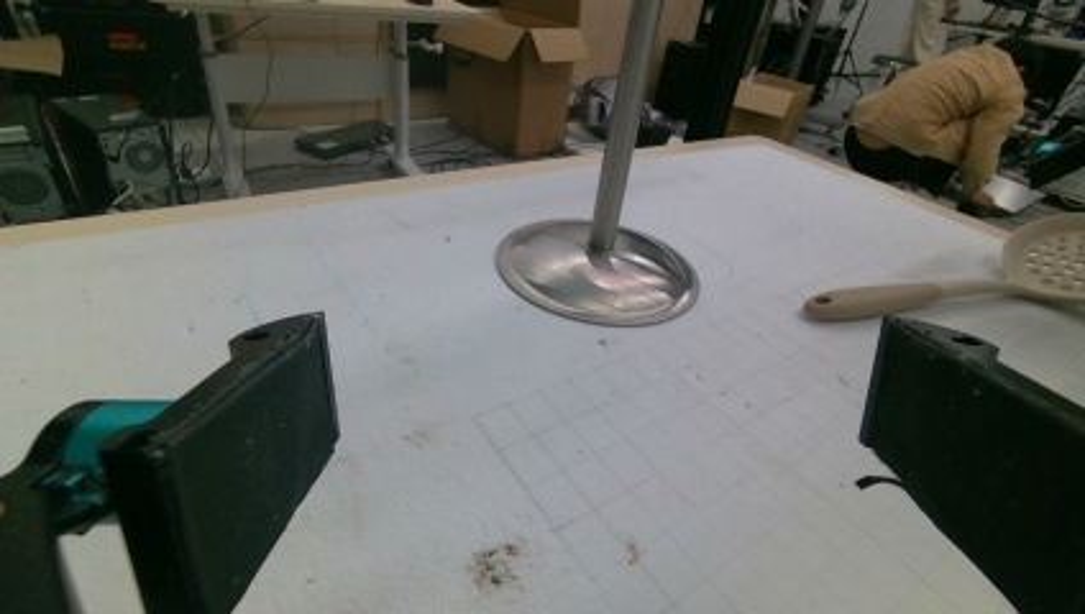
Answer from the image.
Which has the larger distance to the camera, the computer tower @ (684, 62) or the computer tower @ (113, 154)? The computer tower @ (684, 62).
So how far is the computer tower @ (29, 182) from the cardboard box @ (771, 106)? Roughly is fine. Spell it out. Two hundred fifty-nine centimetres.
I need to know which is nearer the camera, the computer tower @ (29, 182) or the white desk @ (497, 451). The white desk.
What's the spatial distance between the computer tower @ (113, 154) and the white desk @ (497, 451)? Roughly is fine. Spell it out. One hundred fifty-six centimetres.
